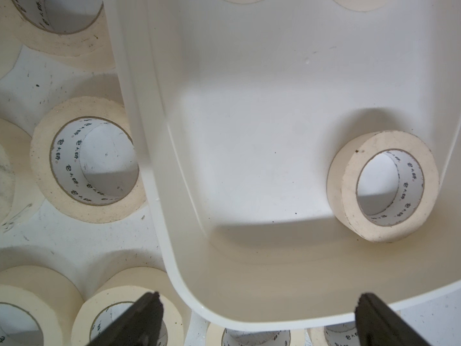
how far is the cream art tape roll at (386,226) in front of gripper along the direction its pointing
13.1 centimeters

If the gripper were to line up with the cream art tape roll at (386,226), would it shift left or right?
right

